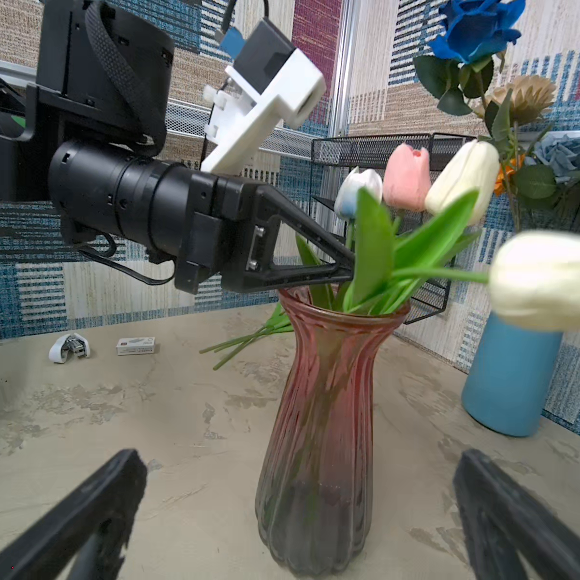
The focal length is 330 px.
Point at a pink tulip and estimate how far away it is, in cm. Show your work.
Position in the image: (406, 184)
Opposite edges: (402, 208), (413, 148)
Size in the image = √((413 − 402)² + (208 − 148)²) = 61 px
Real size ≈ 4.3 cm
Distance from the camera = focal length × real size / size in the image = 330 × 4.3 / 61 = 23.3 cm
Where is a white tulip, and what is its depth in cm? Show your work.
Position in the image: (471, 172)
Opposite edges: (441, 172), (493, 189)
Size in the image = √((493 − 441)² + (189 − 172)²) = 55 px
Real size ≈ 3.1 cm
Distance from the camera = focal length × real size / size in the image = 330 × 3.1 / 55 = 18.6 cm
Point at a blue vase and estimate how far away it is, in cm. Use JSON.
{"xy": [506, 389], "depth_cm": 43.7}
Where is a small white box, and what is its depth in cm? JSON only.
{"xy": [142, 345], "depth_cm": 55.9}
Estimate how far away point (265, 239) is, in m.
0.199
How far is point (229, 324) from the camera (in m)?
0.702
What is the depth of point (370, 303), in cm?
20.9
